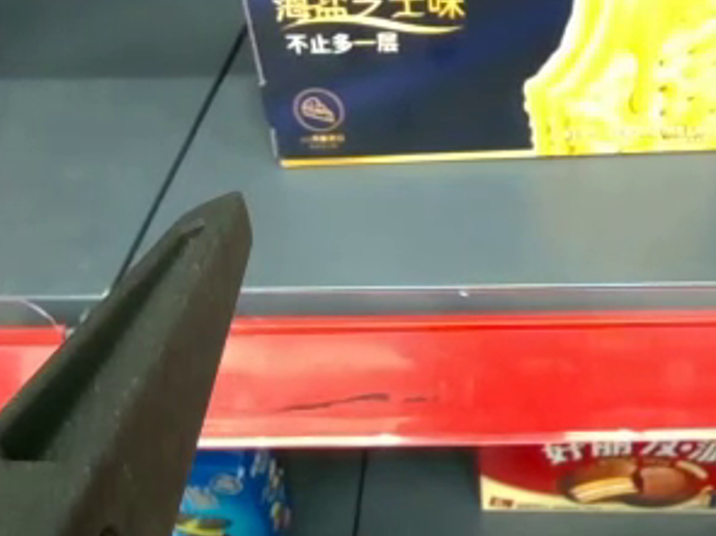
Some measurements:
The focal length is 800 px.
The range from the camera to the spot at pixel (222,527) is 65.6 cm.
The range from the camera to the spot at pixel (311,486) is 72.9 cm.
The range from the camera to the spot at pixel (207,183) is 31.5 cm.
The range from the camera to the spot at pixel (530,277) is 25.4 cm.
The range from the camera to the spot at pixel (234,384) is 27.4 cm.
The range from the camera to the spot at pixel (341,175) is 31.4 cm.
